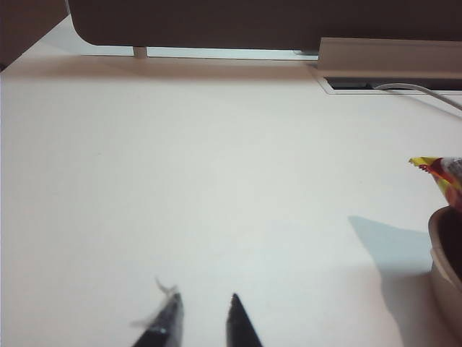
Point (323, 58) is 2.1 cm above the tabletop.
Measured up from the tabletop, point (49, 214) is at 0.0 cm.
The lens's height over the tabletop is 20.5 cm.
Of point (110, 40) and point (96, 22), point (96, 22) is higher.
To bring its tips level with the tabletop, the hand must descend 11.6 cm.
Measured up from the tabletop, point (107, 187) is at 0.0 cm.
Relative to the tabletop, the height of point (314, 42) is 4.0 cm.
